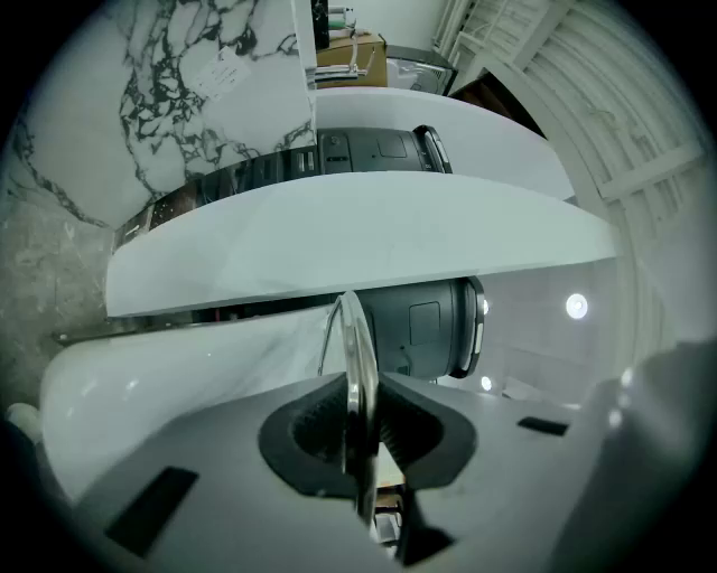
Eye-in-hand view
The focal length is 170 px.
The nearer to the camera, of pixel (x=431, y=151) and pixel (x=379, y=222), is pixel (x=379, y=222).
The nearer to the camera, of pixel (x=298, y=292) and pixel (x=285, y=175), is pixel (x=298, y=292).
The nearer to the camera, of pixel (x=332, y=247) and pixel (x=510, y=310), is pixel (x=332, y=247).
